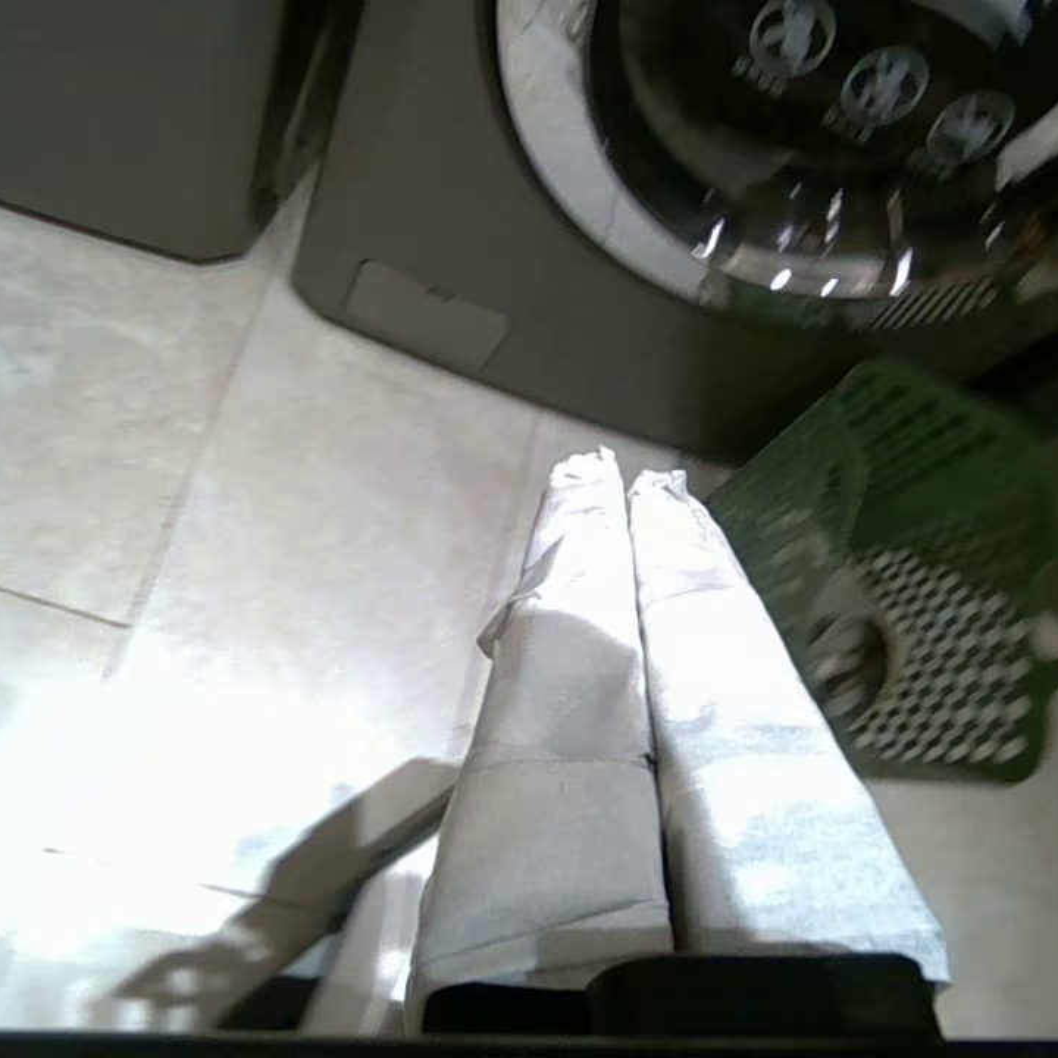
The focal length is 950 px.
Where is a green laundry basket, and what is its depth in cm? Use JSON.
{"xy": [891, 519], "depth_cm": 115.0}
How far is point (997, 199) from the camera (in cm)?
72.9
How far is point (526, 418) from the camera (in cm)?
114.0
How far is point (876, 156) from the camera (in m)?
0.709
